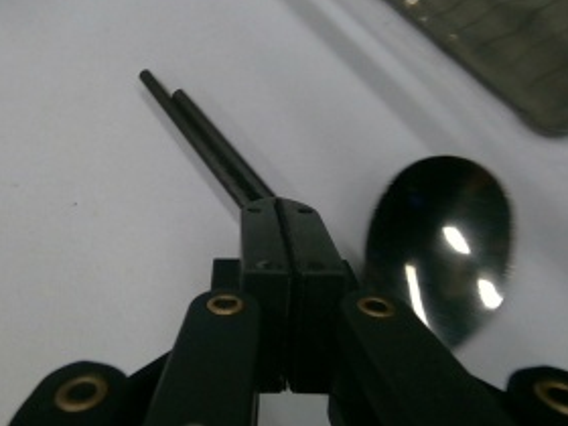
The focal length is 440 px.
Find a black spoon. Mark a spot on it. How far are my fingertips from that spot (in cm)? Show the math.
Where the fingertips would meet: at (265, 226), depth ≈ 11.2 cm
Black spoon: at (441, 240), depth ≈ 10.8 cm
Ahead = object depth − fingertip depth = 10.8 − 11.2 = -0.4 cm
Right of the fingertips ≈ 4.3 cm
Down from the fingertips ≈ 0.3 cm
Straight-line distance = √(ahead² + right² + down²) = √((-0.4)² + 4.3² + 0.3²) = 4.3 cm
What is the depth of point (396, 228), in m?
0.110
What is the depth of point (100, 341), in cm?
11.7
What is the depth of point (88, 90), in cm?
15.6
